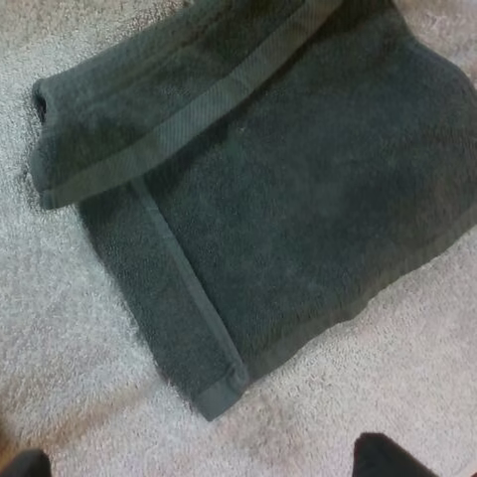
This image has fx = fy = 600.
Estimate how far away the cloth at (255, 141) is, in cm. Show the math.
Physical span: about 19.2 cm
Opposite edges: (168, 20), (368, 299)
Span in pixels = sqrt((368 - 168)^2 + (299 - 20)^2) = 343 px
Depth = focal length * physical span / span in pixels = 600 * 19.2 / 343 = 33.6 cm
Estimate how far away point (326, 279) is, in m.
0.339
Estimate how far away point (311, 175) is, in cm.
34.6
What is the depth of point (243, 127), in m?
0.344
